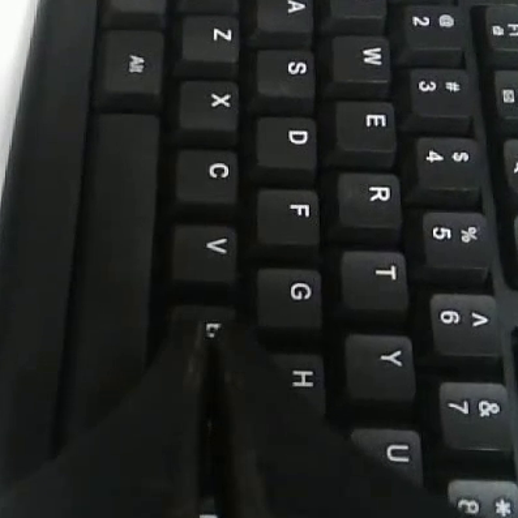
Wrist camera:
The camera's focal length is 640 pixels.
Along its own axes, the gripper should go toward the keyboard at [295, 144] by 2 centimeters to the right and 4 centimeters up.
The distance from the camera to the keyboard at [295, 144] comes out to 15 centimeters.
